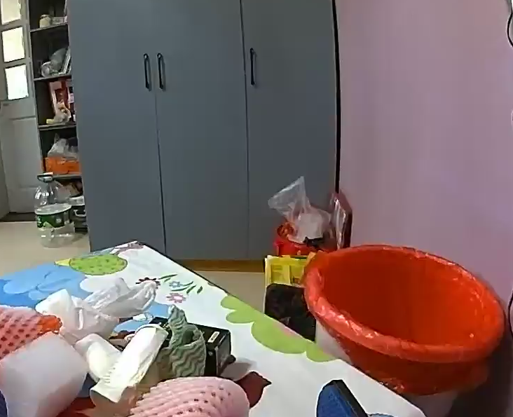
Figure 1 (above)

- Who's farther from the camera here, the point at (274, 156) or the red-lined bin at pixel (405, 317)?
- the point at (274, 156)
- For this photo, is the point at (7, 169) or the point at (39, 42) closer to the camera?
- the point at (39, 42)
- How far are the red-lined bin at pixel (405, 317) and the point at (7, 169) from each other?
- 3.4 m
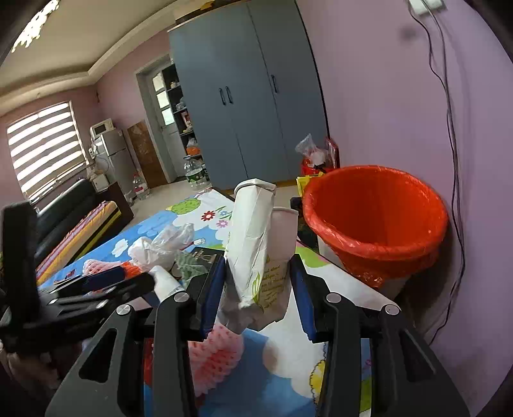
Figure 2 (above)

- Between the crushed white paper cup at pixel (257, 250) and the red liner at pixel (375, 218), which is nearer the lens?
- the crushed white paper cup
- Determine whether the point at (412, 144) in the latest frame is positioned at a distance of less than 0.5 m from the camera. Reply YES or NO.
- YES
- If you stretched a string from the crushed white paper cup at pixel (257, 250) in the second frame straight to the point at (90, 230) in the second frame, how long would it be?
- 2.3 m
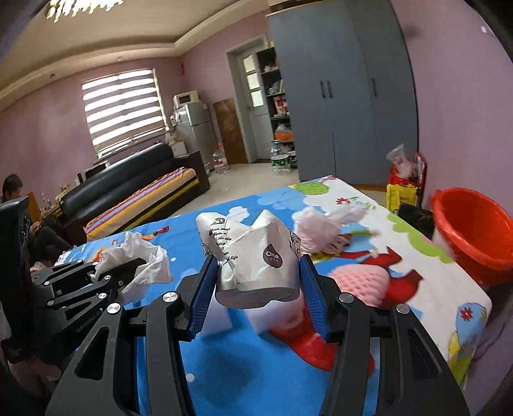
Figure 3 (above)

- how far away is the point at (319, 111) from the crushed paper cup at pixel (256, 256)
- 1.8 m
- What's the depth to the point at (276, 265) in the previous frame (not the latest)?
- 0.1 m
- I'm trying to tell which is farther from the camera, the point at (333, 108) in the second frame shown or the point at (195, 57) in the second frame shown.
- the point at (195, 57) in the second frame shown
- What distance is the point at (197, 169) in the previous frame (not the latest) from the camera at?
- 2.4 m
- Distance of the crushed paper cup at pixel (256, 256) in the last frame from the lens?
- 0.1 m
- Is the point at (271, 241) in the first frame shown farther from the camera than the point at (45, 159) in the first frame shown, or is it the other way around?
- the point at (45, 159) in the first frame shown
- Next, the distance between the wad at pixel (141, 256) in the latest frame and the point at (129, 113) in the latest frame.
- 3.5 m
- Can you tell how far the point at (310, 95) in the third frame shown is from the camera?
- 1.5 m
